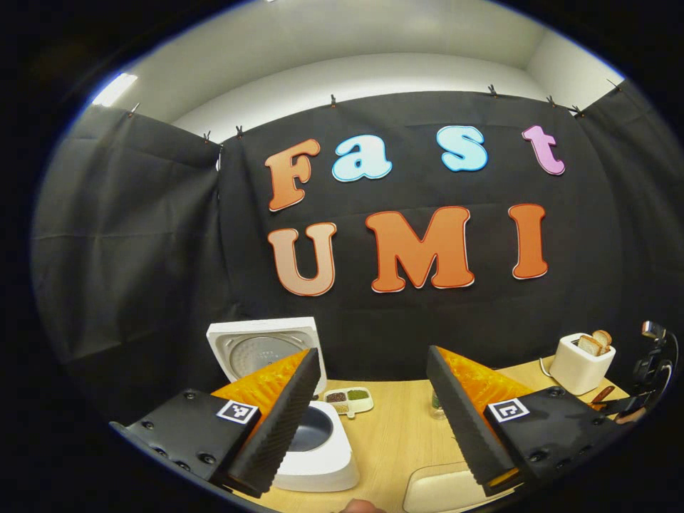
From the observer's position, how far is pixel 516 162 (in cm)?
61.0

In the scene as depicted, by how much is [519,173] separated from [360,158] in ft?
2.055

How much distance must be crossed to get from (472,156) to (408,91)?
0.522 meters

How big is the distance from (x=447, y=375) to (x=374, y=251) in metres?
0.707

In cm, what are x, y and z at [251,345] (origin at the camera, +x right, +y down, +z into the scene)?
(-19.2, 20.5, 41.4)

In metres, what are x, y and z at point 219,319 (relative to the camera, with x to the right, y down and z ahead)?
(-0.590, 0.331, 0.936)

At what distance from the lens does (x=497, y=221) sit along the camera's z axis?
0.648m

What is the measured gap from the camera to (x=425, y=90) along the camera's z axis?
73.2 centimetres

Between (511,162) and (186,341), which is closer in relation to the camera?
(511,162)

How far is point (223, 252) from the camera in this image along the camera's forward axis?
1056mm

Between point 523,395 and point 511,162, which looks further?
point 511,162

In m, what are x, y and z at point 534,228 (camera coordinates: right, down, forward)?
(0.681, -0.121, 0.593)

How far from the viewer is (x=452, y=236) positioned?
27.53 inches

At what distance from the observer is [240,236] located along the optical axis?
102.5cm

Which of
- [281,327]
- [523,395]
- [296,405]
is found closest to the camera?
[523,395]

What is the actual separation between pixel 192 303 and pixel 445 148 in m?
1.246

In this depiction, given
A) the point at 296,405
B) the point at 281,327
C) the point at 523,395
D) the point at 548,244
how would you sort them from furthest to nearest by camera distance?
the point at 548,244 → the point at 281,327 → the point at 296,405 → the point at 523,395

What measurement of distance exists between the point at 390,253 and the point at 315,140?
660 mm

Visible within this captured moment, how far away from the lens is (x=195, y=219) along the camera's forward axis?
900 mm

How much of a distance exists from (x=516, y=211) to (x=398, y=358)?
763mm

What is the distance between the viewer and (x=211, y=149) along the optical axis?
1026 mm

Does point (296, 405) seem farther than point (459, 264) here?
No

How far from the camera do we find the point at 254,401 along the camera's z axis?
0.081m
